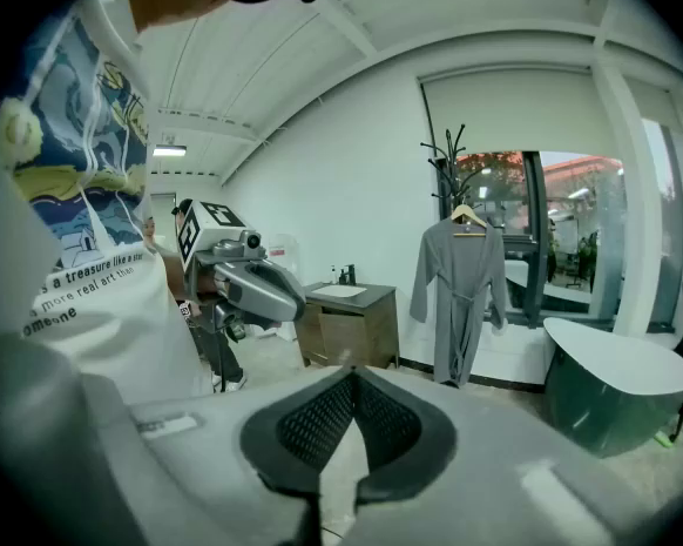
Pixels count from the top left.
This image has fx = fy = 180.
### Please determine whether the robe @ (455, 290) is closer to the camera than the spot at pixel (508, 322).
yep

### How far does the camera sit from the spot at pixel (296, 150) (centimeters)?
about 179.2 cm

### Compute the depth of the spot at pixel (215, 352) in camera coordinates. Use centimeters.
about 121.3 cm

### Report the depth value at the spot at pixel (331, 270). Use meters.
about 1.666 m

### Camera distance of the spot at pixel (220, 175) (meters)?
about 3.126 m

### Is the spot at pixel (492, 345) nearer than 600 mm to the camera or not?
nope

